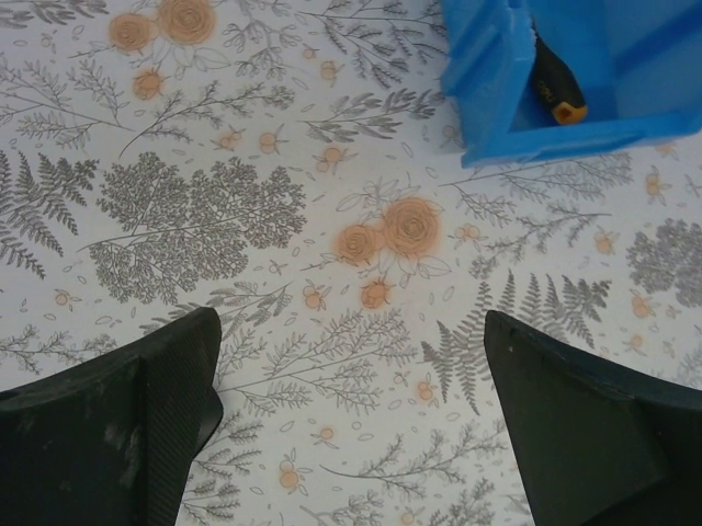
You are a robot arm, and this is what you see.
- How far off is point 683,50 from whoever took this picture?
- 27.4 centimeters
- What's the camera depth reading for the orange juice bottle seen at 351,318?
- no orange juice bottle in view
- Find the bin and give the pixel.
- 483,67
